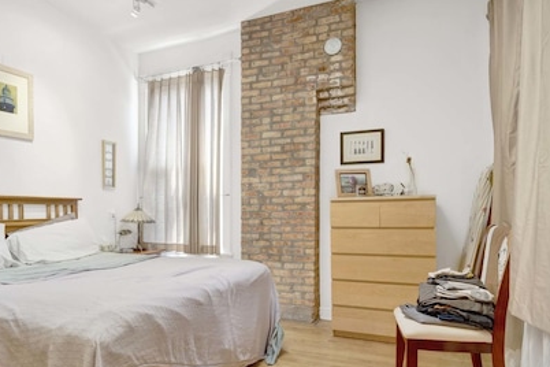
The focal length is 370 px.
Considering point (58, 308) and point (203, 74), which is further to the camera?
point (203, 74)

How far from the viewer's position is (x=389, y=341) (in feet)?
10.3

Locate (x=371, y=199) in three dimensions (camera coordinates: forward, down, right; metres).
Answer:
(3.22, 0.14, 0.78)

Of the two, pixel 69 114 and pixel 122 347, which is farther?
pixel 69 114

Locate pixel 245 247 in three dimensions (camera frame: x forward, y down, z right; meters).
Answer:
(3.96, 0.69, -0.34)

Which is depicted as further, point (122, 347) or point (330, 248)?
point (330, 248)

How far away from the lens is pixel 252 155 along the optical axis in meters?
4.00

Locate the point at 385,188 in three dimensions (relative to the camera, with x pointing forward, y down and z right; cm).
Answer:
(359, 5, 99)

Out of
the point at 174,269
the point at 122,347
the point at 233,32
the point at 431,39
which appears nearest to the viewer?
the point at 122,347

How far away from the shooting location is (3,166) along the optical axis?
294cm

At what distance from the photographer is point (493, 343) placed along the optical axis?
203 centimetres

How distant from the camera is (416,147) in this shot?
359cm

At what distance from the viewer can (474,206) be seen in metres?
3.29

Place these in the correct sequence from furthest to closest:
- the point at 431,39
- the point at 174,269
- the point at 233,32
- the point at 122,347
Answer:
the point at 233,32 → the point at 431,39 → the point at 174,269 → the point at 122,347

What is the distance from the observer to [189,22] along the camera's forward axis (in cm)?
400

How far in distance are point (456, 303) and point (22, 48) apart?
388 centimetres

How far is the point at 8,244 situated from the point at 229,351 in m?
1.99

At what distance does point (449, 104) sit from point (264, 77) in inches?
69.1

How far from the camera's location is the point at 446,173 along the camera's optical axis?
3496 millimetres

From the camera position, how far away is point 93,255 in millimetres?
3123

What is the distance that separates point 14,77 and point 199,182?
6.69 feet

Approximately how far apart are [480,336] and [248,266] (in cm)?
141

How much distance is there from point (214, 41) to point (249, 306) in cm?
318
